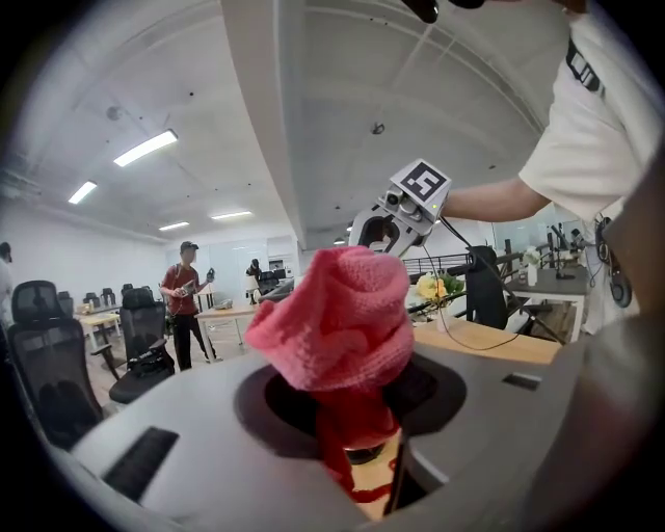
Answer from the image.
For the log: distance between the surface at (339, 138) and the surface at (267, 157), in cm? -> 193.2 cm
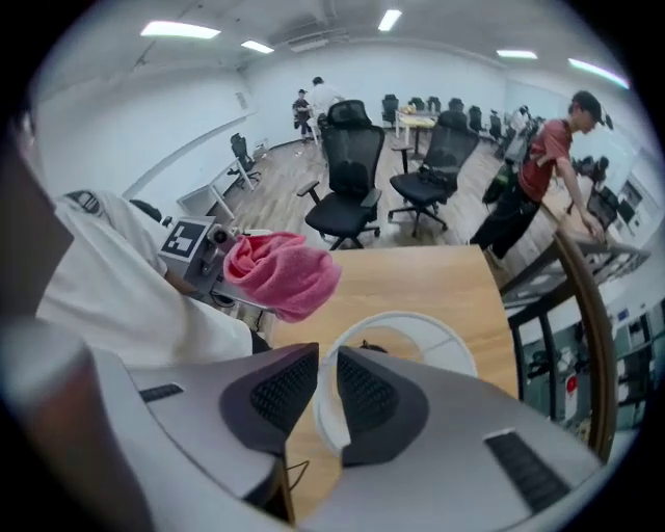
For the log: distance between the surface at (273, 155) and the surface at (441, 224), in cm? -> 492.9 cm
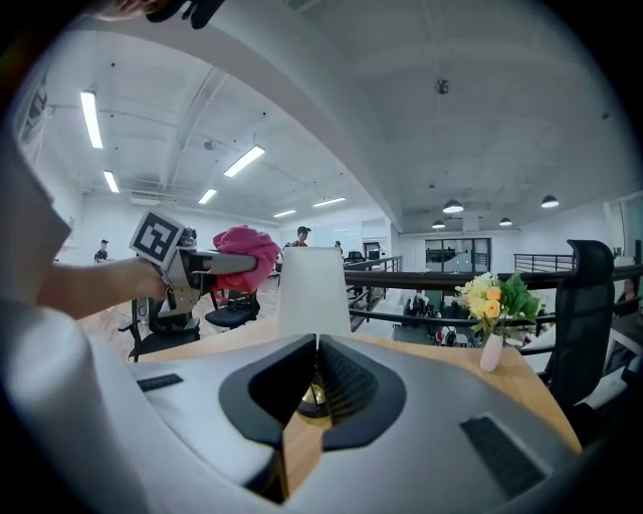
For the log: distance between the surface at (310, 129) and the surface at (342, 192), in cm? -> 438.7 cm
